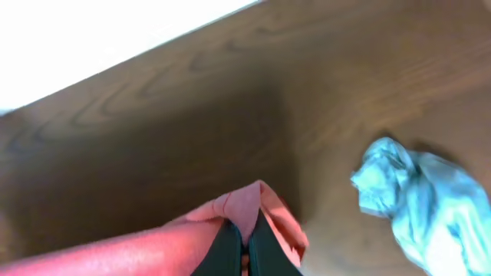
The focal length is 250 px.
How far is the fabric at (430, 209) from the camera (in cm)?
34.1
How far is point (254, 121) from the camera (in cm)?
49.5
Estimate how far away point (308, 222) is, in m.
0.436
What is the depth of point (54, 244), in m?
0.556
